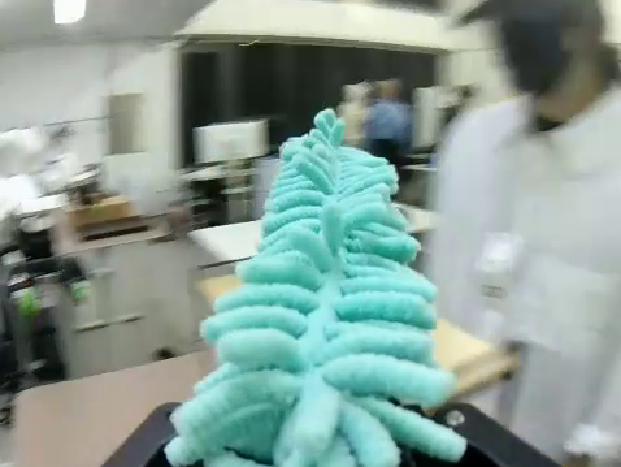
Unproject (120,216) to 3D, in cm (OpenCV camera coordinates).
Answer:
(-95.7, -8.3, 222.2)

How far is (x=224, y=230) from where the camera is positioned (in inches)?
86.76

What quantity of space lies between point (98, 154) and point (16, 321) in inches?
146.44

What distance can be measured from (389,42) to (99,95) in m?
4.296

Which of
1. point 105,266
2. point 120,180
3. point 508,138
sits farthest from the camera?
point 120,180

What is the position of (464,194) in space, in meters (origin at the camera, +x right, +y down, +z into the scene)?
(0.248, -0.062, 0.726)

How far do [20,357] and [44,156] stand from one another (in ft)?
3.293

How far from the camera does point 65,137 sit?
16.173 ft

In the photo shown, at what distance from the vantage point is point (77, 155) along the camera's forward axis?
5.072 meters

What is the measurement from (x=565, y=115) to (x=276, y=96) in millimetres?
6156

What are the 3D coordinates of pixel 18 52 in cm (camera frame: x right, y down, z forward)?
(-335.1, -205.7, 435.6)

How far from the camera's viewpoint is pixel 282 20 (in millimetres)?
5941

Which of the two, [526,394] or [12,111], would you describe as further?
[12,111]

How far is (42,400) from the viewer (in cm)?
89.3

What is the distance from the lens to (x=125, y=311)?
10.884 ft

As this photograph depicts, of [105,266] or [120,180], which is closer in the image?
[105,266]

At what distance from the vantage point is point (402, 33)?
671.2cm

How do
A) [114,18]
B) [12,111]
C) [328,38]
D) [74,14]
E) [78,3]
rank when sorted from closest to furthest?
1. [78,3]
2. [74,14]
3. [114,18]
4. [12,111]
5. [328,38]

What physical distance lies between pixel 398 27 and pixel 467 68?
4.199ft

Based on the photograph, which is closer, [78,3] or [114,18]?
[78,3]

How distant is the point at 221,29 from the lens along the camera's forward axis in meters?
5.650

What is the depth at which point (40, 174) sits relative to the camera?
195.7cm

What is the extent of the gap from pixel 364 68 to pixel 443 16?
1690 mm
